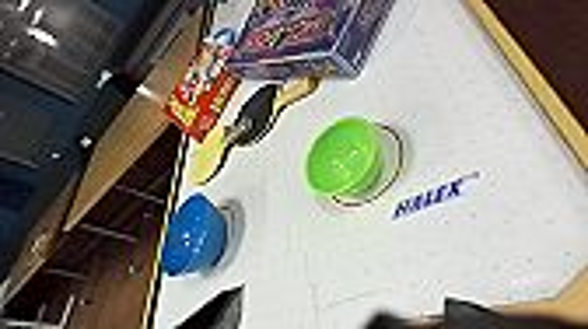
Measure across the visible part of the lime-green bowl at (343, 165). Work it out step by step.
Real size ≈ 10.1 cm
Edge pixels: (343, 120), (343, 194)
Apparent size = 194 − 120 = 74 px
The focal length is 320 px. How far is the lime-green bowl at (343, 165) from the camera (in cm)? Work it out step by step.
Depth = focal length × real size / apparent size = 320 × 10.1 / 74 = 43.7 cm
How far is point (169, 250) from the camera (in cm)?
62.6
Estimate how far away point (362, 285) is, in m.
0.366
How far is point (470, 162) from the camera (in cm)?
33.2
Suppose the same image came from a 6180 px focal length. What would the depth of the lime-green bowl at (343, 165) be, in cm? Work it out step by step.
Depth = focal length × real size / apparent size = 6180 × 10.1 / 74 = 843.5 cm
